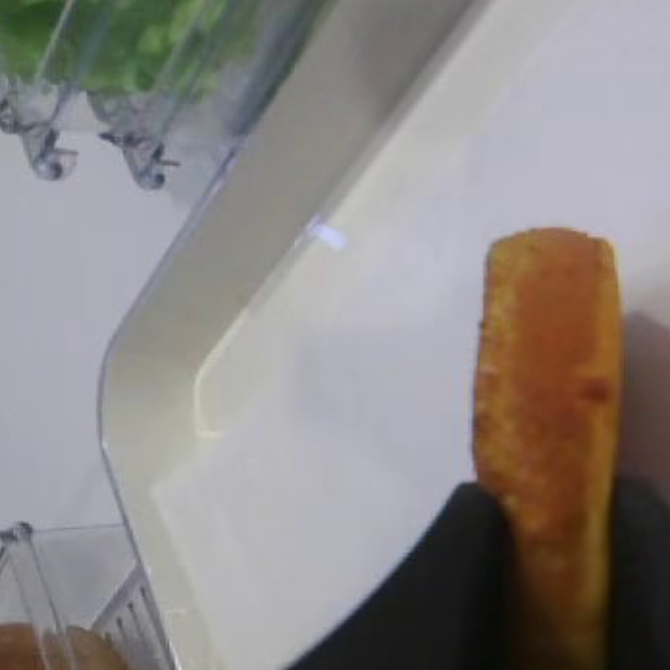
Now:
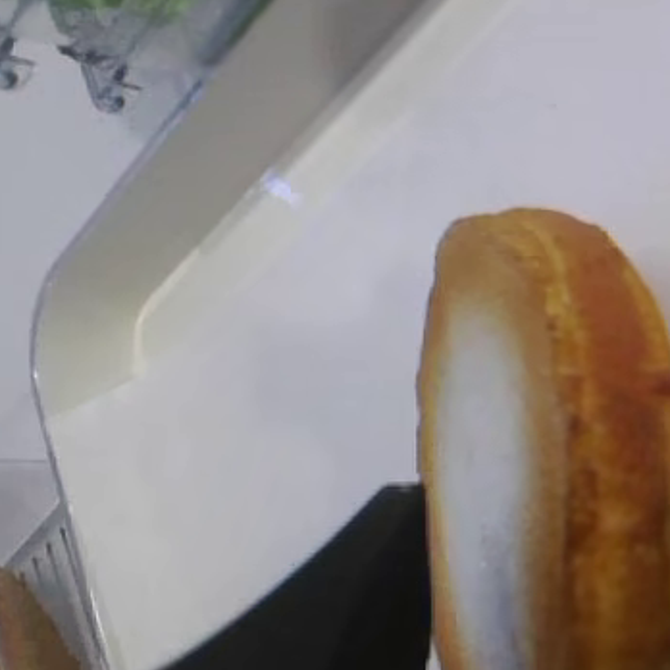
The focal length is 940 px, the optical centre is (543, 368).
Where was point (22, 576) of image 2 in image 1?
[108, 637]
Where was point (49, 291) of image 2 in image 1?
[110, 363]
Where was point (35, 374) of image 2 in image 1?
[104, 443]
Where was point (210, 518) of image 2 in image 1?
[279, 567]
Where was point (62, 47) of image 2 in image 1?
[102, 134]
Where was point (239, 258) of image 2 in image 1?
[285, 314]
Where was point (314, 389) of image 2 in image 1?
[367, 433]
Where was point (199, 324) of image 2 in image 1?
[253, 380]
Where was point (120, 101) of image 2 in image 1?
[160, 177]
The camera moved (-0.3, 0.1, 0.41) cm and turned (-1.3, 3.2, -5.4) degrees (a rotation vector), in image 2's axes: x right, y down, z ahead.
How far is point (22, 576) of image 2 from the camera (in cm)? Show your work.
Match in image 1: (108, 637)
Lens distortion: small
Corrected for the turn = (108, 637) rotated by (1.3, -3.2, 5.4) degrees = (22, 576)
Parallax in x = 22 - 22 = 0 px, too small to triangulate
Depth by eye: about 28.0 cm
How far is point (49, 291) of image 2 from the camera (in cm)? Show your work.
Match in image 1: (110, 363)
Lens distortion: small
Corrected for the turn = (110, 363) rotated by (1.3, -3.2, 5.4) degrees = (48, 297)
Parallax in y = 297 - 291 = 6 px, too small to triangulate
Depth by eye: about 25.8 cm
